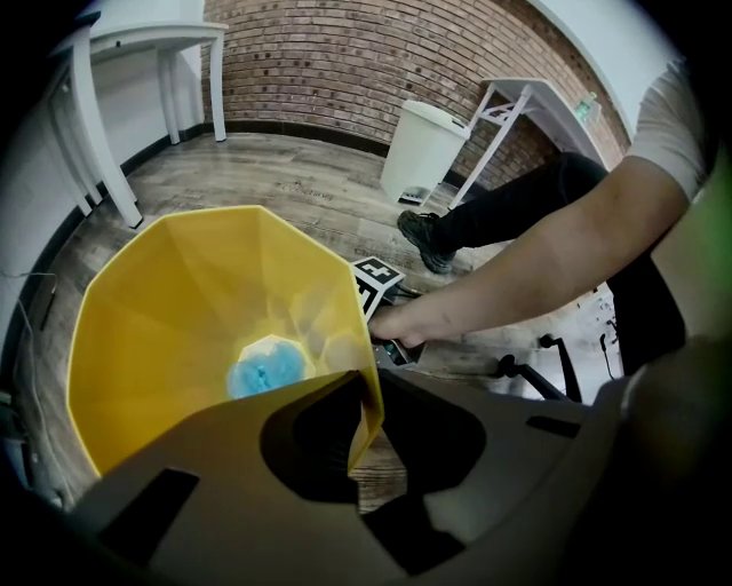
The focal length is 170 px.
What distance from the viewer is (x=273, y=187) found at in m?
0.58

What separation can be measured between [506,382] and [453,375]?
230 millimetres

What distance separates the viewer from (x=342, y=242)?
0.52 m

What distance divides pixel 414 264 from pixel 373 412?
0.51m

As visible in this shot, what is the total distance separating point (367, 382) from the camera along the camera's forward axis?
0.323 ft

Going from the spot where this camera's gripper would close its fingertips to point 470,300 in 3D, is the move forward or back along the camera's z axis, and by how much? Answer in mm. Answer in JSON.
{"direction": "forward", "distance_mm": 60}

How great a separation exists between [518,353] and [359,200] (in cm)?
84.9

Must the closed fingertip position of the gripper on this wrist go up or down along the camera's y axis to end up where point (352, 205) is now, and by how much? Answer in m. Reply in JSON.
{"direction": "up", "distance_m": 0.373}

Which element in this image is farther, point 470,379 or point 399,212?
point 399,212

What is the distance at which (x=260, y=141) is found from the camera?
0.79 meters

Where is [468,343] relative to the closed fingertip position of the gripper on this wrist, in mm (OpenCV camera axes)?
(292, 111, 341)

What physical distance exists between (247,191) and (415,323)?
0.73 m

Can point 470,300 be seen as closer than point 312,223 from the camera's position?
Yes

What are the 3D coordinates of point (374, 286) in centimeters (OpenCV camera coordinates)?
(1.0, -0.2, 20.7)

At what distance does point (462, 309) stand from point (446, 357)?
0.991 feet

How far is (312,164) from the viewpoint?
0.74m

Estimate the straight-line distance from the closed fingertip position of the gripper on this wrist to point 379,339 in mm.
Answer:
137

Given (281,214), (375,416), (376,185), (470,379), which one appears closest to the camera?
(375,416)

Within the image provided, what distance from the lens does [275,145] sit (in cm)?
78.3

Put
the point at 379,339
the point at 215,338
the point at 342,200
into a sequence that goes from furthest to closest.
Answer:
the point at 342,200
the point at 379,339
the point at 215,338

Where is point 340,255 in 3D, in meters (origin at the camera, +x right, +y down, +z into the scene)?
(-0.074, -0.092, 0.486)

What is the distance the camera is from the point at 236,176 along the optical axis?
563 mm

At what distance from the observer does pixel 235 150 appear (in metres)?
0.68

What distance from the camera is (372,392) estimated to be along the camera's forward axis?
95mm

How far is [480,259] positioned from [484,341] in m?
0.41

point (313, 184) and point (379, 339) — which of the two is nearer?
point (379, 339)

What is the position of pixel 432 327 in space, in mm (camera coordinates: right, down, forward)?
(83, 50, 203)
